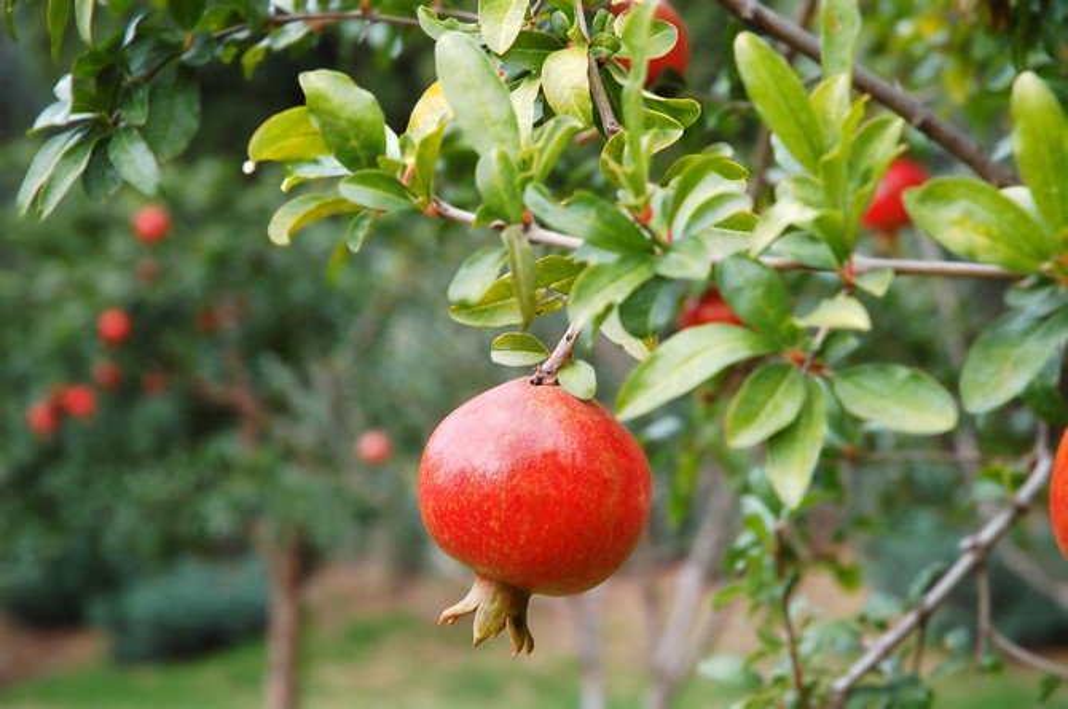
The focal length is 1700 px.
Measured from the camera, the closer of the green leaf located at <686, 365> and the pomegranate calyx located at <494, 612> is the green leaf.
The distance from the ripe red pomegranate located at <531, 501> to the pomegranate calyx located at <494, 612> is 68 millimetres.
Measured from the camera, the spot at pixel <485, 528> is 595 millimetres away.
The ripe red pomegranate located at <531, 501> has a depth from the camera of 589 millimetres.
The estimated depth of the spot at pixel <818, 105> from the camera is 537 millimetres.
